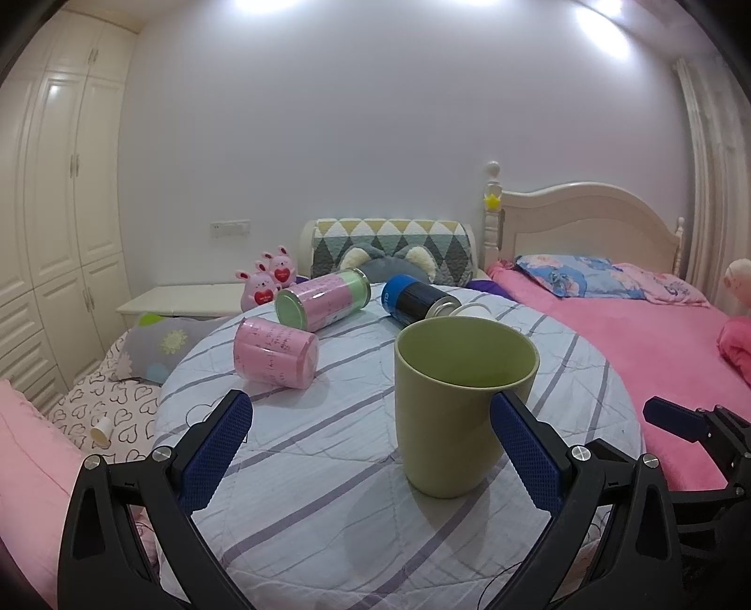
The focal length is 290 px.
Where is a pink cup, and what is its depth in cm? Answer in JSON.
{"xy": [277, 354], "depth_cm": 24.1}
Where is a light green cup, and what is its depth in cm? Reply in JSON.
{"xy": [452, 365], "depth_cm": 18.0}
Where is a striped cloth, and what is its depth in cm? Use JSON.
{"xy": [314, 520], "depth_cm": 13.6}
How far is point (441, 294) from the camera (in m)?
0.346
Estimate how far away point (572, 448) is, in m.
0.064
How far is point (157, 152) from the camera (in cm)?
114.8
